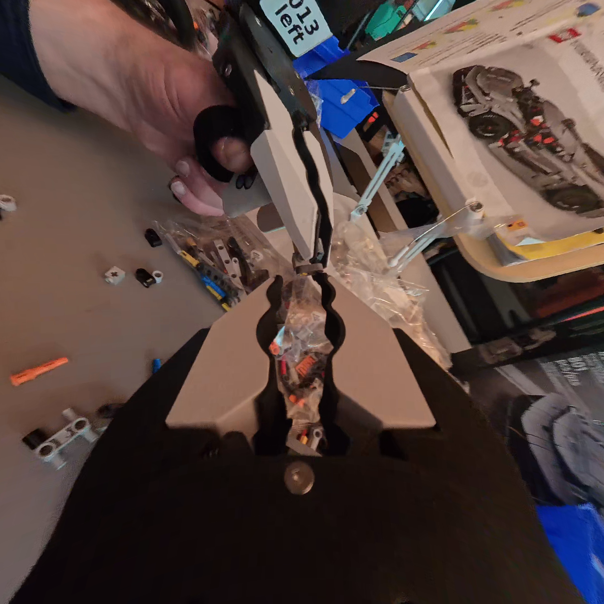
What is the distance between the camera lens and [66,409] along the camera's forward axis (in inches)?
5.91

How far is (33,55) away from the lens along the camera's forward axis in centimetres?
16.8

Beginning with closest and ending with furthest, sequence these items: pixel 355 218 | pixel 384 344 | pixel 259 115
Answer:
pixel 384 344
pixel 259 115
pixel 355 218

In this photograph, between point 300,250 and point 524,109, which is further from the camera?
point 524,109

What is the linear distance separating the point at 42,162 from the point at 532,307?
1391 millimetres

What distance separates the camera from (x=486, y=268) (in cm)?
24.3

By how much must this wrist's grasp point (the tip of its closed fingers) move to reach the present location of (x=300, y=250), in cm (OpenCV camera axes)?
(-0.1, -1.2, -2.2)

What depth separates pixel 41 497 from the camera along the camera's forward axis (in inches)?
5.16

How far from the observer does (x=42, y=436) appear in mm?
139

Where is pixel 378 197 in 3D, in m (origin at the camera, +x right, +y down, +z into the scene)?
(0.184, -0.250, 0.608)

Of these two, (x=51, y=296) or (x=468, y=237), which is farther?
(x=468, y=237)

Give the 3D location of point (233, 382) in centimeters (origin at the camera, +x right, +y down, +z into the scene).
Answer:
(-2.0, 2.3, 7.3)

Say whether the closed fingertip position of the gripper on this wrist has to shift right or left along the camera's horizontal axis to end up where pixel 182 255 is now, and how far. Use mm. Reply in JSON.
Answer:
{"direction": "left", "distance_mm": 107}

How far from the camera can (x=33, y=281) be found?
6.58 inches

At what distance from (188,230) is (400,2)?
3.52 metres

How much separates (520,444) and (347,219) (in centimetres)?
42.5

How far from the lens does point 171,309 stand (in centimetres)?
21.1

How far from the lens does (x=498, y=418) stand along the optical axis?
1.225 feet

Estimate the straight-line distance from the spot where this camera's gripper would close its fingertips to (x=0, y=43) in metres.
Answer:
0.25

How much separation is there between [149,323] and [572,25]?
1.808 ft

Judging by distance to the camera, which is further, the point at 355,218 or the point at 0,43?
the point at 355,218

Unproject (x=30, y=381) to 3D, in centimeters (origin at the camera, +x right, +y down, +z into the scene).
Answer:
(-15.7, 4.6, 14.7)

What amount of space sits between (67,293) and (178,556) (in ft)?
0.66

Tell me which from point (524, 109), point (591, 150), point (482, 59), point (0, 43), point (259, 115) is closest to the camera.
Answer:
point (259, 115)

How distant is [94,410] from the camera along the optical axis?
0.16m

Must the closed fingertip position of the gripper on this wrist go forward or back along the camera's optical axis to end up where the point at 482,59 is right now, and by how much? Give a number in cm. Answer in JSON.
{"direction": "forward", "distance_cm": 14.9}

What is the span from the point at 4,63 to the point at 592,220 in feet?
1.54
